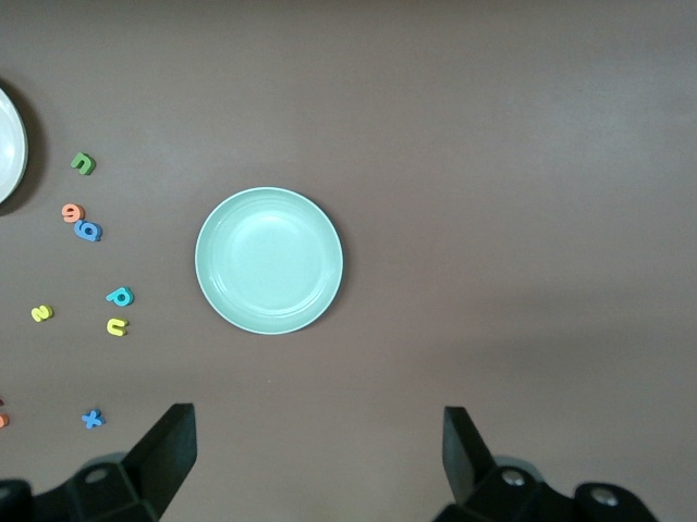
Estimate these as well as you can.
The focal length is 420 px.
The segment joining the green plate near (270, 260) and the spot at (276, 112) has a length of 0.20 m.
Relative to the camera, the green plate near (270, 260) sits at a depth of 0.58 m.
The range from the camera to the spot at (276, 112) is 0.56 m.
